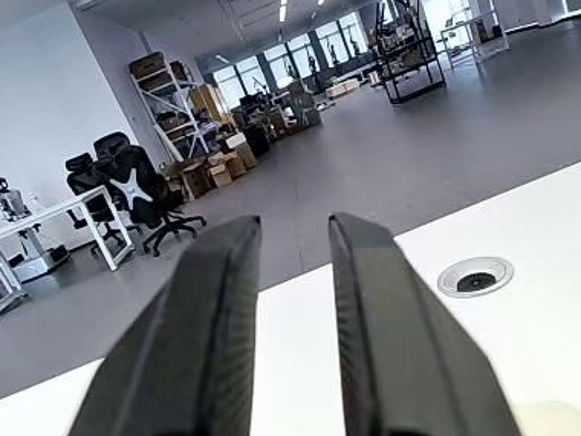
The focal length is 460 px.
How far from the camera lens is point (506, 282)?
393 millimetres

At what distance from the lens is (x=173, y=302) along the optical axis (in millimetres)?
70

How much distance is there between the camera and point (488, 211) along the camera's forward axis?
564 millimetres

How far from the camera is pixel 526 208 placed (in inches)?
20.70

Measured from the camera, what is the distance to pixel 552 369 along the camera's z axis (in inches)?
10.87

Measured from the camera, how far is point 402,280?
0.228ft

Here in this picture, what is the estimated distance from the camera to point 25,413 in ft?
1.96

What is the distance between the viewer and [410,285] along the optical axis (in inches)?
2.71

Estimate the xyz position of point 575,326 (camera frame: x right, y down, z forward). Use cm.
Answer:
(19.6, 7.5, 30.4)

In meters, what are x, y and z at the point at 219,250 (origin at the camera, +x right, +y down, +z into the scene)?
(-0.012, 0.005, 0.079)

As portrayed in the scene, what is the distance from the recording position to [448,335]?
63mm
